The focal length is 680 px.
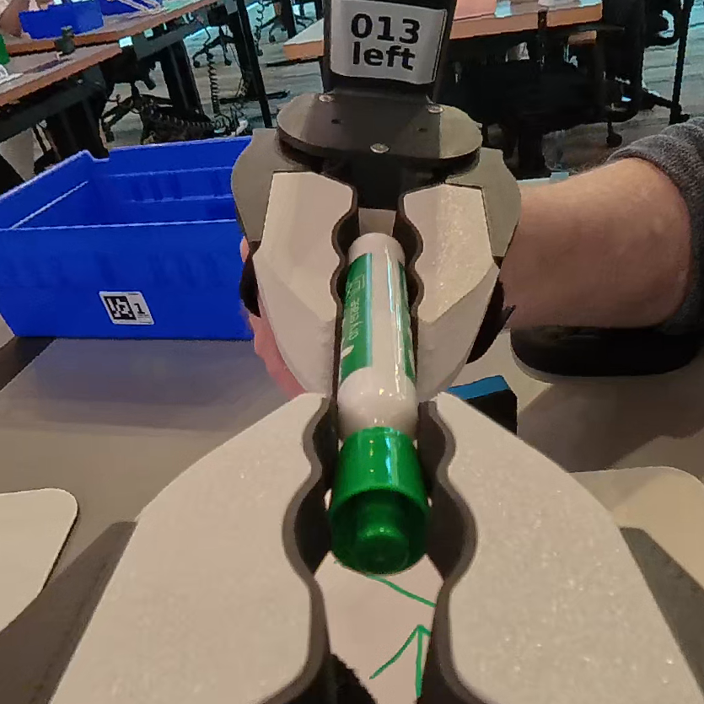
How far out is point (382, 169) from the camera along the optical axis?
242mm

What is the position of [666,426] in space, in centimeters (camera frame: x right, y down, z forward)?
(18.5, 4.5, 39.0)

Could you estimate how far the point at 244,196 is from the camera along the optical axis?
8.82 inches

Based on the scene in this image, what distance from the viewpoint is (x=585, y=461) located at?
0.374 m

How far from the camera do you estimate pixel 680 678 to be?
66mm

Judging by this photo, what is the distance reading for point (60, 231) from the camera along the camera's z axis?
0.539 metres

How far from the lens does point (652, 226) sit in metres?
0.398

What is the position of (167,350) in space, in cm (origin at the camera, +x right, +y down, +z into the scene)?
(-15.1, 0.3, 57.2)

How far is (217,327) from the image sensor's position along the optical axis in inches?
22.09

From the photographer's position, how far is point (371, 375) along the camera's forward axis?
5.38 inches

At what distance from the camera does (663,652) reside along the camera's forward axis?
68 millimetres

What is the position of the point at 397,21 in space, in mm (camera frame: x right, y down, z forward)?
(16, -109, 252)
